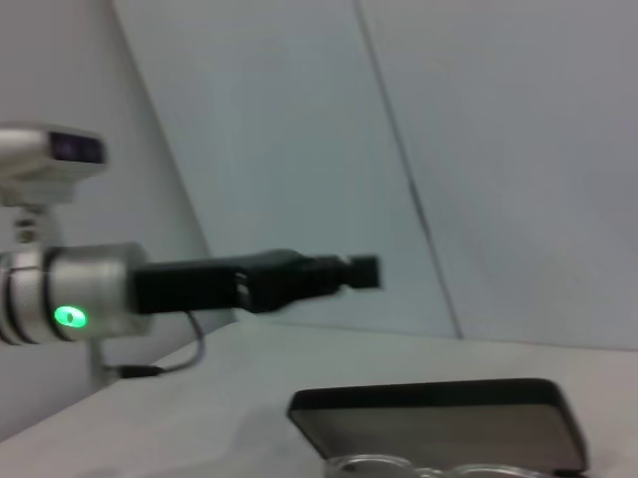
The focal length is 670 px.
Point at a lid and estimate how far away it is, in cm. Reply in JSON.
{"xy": [516, 423], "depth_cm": 32.9}
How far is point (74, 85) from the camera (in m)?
0.810
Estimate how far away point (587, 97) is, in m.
0.451
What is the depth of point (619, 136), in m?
0.446
